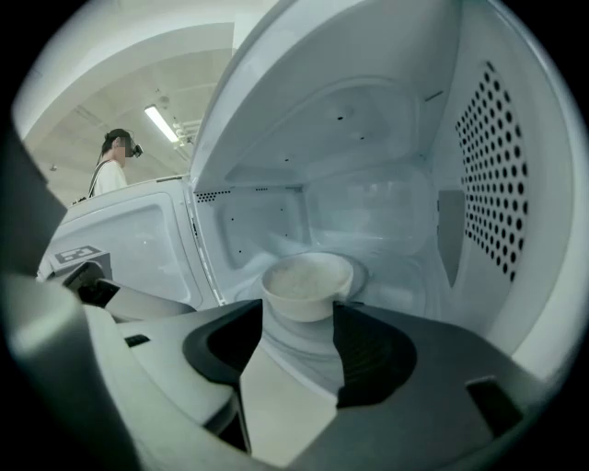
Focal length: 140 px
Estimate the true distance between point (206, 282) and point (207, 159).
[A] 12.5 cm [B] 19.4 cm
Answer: [B]
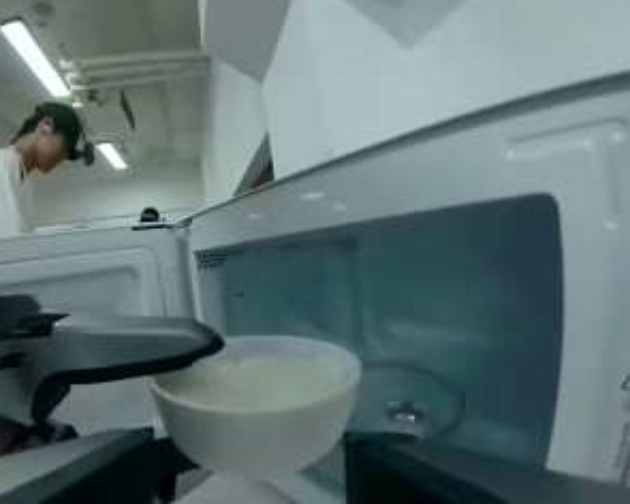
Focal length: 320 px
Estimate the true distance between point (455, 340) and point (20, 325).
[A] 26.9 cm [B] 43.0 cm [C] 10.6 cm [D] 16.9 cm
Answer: [B]
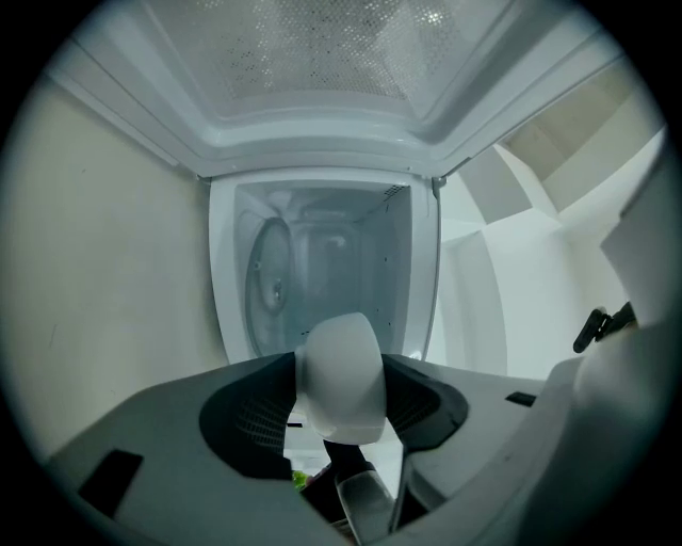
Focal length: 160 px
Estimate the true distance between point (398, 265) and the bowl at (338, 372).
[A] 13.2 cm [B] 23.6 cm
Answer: [A]
